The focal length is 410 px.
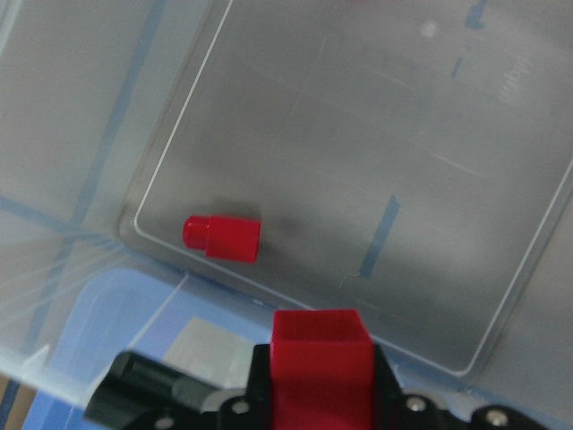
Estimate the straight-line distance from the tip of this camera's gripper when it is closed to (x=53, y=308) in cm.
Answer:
13.3

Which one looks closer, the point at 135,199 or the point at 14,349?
the point at 14,349

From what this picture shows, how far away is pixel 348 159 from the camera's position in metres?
0.302

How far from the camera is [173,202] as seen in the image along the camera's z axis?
1.001 feet

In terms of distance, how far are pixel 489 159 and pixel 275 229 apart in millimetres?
163

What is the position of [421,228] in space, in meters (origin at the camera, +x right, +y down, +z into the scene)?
(0.096, 0.011, 0.304)

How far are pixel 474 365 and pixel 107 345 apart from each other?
25.8cm

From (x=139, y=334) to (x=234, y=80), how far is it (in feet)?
0.597

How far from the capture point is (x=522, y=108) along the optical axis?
29.4 cm

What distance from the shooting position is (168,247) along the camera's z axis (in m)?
0.306

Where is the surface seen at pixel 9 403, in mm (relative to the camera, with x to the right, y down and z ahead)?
(-232, 156, 339)

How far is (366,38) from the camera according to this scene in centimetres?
29.3

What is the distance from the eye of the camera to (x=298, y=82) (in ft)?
0.975

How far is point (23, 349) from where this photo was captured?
16.4 cm

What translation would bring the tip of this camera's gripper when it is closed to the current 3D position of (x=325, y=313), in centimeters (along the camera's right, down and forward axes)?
(0.2, -1.9, 0.3)

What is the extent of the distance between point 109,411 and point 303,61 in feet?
0.798

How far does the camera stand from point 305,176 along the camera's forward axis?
11.96 inches

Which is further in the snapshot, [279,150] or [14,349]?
[279,150]

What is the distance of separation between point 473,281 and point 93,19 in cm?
32.7

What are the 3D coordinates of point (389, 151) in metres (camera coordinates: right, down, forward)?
(0.072, -0.045, 0.300)

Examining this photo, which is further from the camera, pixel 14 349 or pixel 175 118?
pixel 175 118

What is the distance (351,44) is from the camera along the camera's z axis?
29.4cm

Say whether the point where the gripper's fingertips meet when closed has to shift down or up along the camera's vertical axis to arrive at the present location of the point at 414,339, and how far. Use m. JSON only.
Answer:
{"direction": "down", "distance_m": 0.035}

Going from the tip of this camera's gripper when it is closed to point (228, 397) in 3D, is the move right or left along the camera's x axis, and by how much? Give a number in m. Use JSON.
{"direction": "left", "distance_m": 0.030}

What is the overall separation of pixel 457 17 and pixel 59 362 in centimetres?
31.5
